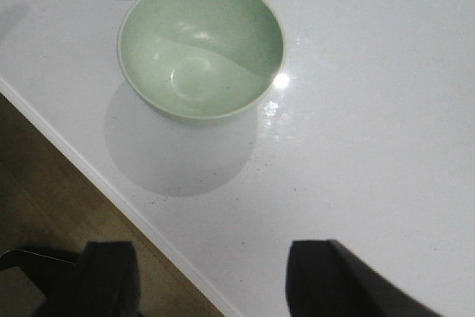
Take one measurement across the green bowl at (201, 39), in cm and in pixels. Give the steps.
Real size ≈ 12.9 cm
Edges: (118, 47), (282, 47)
Apparent size = 282 − 118 = 164 px
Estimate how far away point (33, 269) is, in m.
0.953
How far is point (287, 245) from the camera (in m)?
0.338
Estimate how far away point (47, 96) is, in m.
0.378
